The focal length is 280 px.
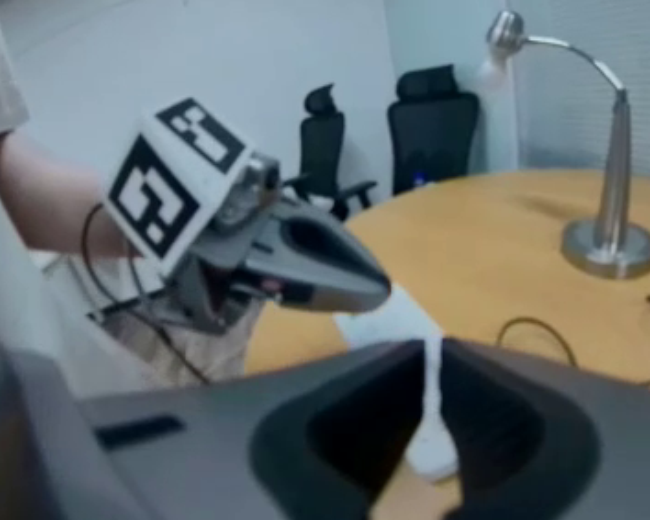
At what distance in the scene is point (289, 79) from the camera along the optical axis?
177.6 cm

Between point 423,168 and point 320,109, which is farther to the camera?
point 320,109

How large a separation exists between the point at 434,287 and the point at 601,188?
544 millimetres

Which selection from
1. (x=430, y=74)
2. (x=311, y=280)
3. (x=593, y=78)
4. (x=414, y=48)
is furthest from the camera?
(x=414, y=48)

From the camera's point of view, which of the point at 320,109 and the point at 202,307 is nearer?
the point at 202,307

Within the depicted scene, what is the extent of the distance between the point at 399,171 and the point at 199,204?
140.4cm

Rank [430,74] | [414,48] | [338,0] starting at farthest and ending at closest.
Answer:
[338,0] → [414,48] → [430,74]

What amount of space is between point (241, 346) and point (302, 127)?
1.398 m

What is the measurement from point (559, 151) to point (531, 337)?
87.6 cm

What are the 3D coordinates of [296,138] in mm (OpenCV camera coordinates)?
(-247, -873, 1974)

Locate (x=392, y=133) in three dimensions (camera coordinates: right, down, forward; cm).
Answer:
(33.7, -69.4, 137.9)

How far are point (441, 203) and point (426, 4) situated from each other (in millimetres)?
1317

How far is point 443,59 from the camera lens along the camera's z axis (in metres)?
1.107

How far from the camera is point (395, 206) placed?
68.6cm

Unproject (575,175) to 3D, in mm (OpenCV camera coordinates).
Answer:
(693, -220, 531)

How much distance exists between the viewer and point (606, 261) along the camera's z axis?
23.5cm

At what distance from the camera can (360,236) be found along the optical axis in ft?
1.925

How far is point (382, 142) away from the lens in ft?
6.554

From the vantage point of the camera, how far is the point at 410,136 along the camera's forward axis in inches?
50.76

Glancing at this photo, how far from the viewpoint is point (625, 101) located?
0.515 feet

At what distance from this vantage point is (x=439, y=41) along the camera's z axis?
106.8 cm

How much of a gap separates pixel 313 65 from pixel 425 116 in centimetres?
106.3

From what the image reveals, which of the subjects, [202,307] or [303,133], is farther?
[303,133]
